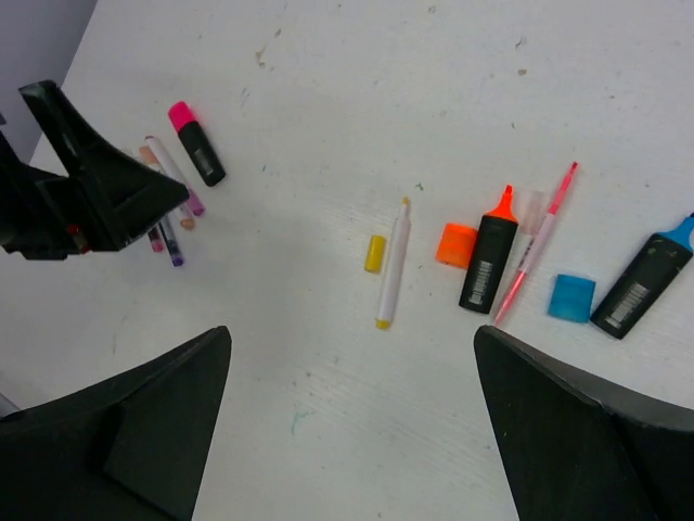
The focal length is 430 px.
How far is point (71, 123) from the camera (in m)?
0.23
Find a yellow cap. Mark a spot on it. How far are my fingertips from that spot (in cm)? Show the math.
Where the fingertips would meet: pixel (351, 318), depth ≈ 14.9 cm
Yellow cap: pixel (376, 246), depth ≈ 36.2 cm
Forward = object depth - fingertip depth = 36.2 - 14.9 = 21.3 cm
Right of the fingertips ≈ 1.9 cm
Down from the fingertips ≈ -3.5 cm
Distance = √(forward² + right² + down²) = √(21.3² + 1.9² + (-3.5)²) = 21.7 cm
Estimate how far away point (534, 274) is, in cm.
32.2
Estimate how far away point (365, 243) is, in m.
0.37
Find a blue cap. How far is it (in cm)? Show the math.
Pixel: (572, 295)
Opposite edges: (567, 319), (576, 277)
Apparent size = √((576 - 567)² + (319 - 277)²) = 43 px
Actual size ≈ 3.0 cm
Distance = focal length × actual size / apparent size = 430 × 3.0 / 43 = 30.0 cm
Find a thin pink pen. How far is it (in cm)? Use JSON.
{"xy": [536, 246], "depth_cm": 31.6}
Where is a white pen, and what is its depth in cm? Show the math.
Pixel: (401, 228)
Opposite edges: (382, 329), (406, 198)
Apparent size = √((406 - 382)² + (329 - 198)²) = 133 px
Actual size ≈ 11.2 cm
Distance = focal length × actual size / apparent size = 430 × 11.2 / 133 = 36.2 cm
